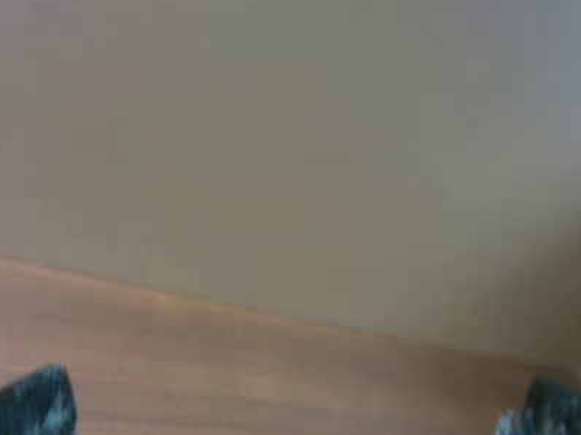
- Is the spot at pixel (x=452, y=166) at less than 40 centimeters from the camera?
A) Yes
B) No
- B)
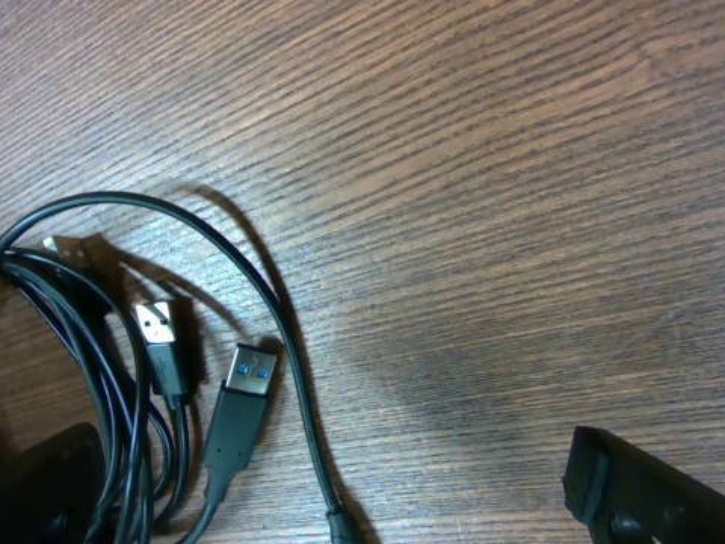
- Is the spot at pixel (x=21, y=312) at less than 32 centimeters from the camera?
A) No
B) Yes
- B)
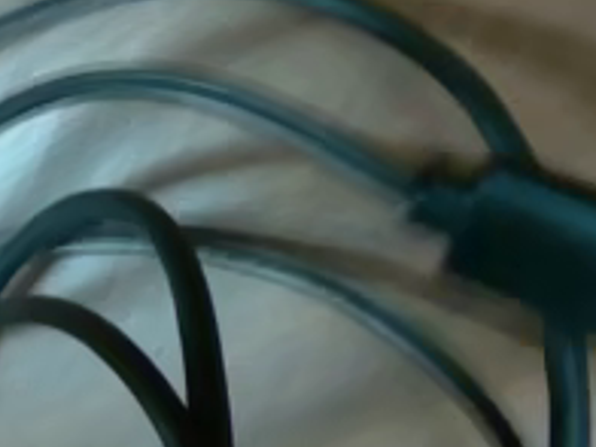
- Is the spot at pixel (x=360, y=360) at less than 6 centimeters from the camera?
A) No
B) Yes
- A)
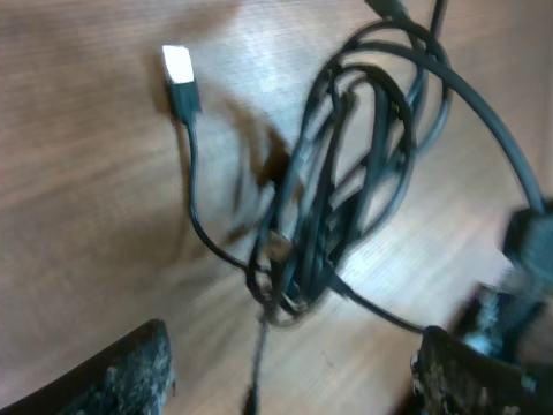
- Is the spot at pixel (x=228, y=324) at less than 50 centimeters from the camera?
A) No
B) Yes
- B)
